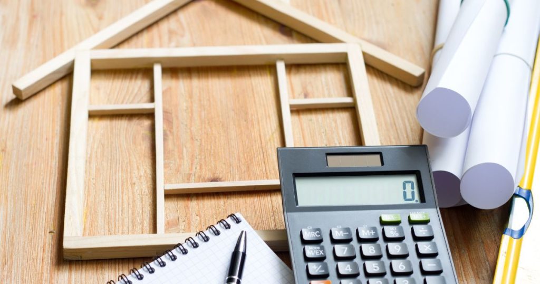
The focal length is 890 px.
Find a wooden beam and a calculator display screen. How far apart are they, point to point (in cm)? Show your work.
Wooden beam: pixel (220, 56), depth: about 81.0 cm
Calculator display screen: pixel (357, 190), depth: about 68.3 cm
Offset across the image: about 16.1 cm
Depth offset = 81.0 - 68.3 = 12.7 cm
Distance = sqrt(offset across the image^2 + depth offset^2) = sqrt(16.1^2 + 12.7^2) = 20.5 cm
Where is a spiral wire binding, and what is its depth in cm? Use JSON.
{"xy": [177, 247], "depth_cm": 66.5}
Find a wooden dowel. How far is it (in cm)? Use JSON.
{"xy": [146, 244], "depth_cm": 68.2}
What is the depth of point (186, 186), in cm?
71.9
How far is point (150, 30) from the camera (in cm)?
86.4
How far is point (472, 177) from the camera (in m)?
0.68
